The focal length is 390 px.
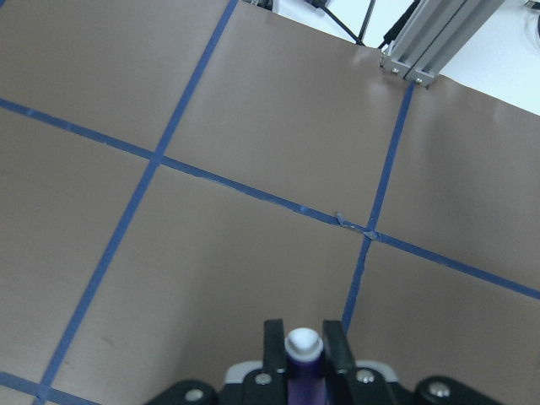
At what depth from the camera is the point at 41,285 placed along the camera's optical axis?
14.37 inches

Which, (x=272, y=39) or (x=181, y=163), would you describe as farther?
(x=272, y=39)

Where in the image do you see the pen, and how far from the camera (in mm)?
(302,363), 126 mm

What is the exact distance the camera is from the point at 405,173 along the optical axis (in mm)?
460

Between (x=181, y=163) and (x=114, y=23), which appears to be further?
(x=114, y=23)

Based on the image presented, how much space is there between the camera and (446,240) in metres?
0.44

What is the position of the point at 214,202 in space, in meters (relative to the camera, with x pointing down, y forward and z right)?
(-0.002, 0.414, -0.061)

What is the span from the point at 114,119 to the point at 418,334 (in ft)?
1.30

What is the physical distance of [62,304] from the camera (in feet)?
1.19

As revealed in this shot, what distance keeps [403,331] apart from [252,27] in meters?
0.40

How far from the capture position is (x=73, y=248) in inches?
14.92

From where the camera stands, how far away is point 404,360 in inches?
15.60

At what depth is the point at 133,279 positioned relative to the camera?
0.38 meters

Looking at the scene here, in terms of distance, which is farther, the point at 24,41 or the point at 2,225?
the point at 24,41

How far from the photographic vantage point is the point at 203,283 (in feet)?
1.27

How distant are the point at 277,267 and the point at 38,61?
0.35 metres

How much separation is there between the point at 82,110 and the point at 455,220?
43.4 centimetres

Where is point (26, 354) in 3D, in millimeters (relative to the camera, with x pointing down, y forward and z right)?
(134, 346, -218)
